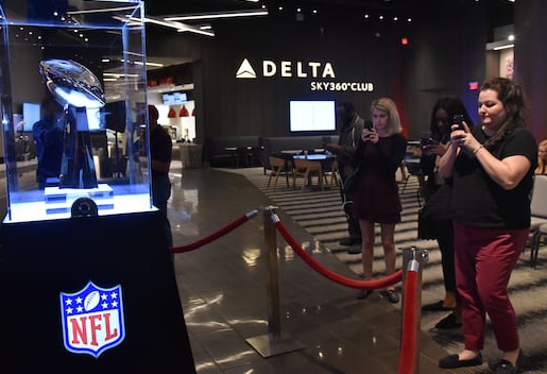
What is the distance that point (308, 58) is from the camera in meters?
16.9

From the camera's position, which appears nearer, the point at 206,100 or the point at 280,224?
the point at 280,224

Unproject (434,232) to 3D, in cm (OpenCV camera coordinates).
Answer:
(107, 30, 320)

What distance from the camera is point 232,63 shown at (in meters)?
16.0

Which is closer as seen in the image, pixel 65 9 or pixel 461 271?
pixel 65 9

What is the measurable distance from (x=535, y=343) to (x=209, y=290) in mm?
2337

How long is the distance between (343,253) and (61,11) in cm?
383

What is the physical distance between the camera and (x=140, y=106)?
207 cm

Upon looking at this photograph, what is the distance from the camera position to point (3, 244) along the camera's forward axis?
1652 mm

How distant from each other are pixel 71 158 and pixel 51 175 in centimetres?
16

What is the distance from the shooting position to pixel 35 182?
201 centimetres

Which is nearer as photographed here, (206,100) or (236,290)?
(236,290)

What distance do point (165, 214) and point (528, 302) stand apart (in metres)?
2.81

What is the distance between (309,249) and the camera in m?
5.28

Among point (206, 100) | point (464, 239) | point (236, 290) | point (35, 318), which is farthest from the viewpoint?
point (206, 100)

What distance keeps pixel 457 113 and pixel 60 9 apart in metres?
2.28

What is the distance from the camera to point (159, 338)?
189 cm

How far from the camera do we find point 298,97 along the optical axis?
16805mm

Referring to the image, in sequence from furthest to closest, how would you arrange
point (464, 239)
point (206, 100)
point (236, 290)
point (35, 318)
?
point (206, 100), point (236, 290), point (464, 239), point (35, 318)

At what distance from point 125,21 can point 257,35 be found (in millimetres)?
14773

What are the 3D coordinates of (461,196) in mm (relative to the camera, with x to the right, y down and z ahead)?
(963, 46, 2483)

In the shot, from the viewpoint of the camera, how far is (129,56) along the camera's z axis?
6.82 feet

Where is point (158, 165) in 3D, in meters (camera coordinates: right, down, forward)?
(-0.94, -0.18, 3.88)
